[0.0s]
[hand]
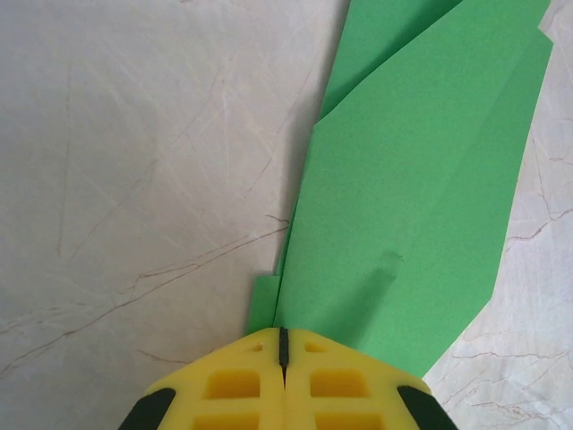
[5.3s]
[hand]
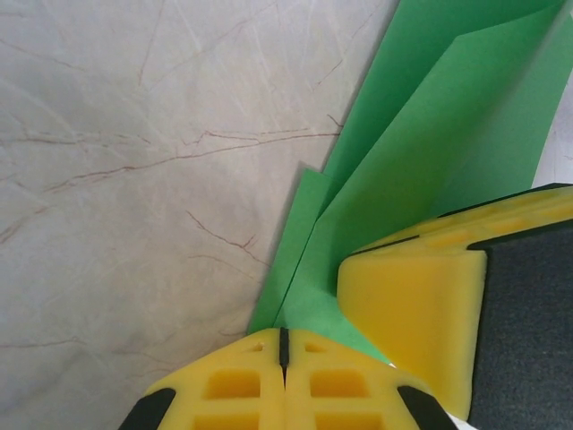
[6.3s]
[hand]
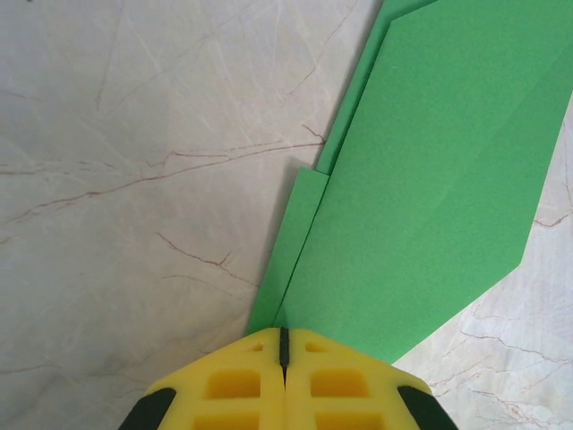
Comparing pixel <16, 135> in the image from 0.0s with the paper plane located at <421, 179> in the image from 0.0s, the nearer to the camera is pixel <16, 135> in the image from 0.0s.
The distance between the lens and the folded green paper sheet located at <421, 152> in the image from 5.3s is 4.1 in.
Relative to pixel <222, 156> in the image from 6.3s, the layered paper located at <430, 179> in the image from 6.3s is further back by 1.2 in.
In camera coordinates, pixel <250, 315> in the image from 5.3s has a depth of 3.5 in.
